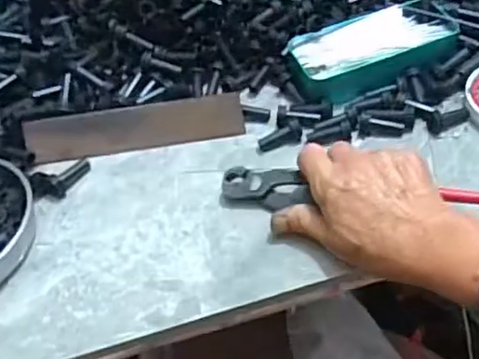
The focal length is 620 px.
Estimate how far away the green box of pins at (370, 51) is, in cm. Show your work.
Edge pixels: (293, 79), (458, 26)
Real size ≈ 15.8 cm
Size in the image = sqrt((458 - 293)^2 + (79 - 26)^2) = 173 px
Depth = focal length * real size / size in the image = 620 * 15.8 / 173 = 56.6 cm
